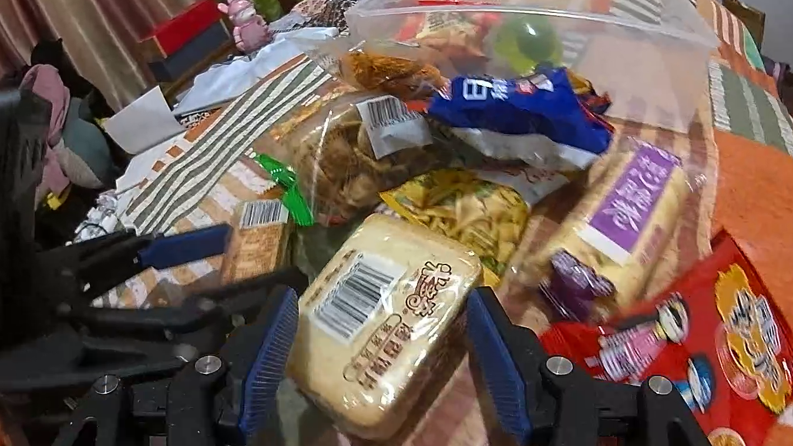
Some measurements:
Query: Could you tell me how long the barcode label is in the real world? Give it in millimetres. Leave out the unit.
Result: 32
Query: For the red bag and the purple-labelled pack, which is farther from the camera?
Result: red bag
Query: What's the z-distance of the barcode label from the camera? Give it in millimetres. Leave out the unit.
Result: 121
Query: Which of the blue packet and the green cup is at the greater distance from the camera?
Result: green cup
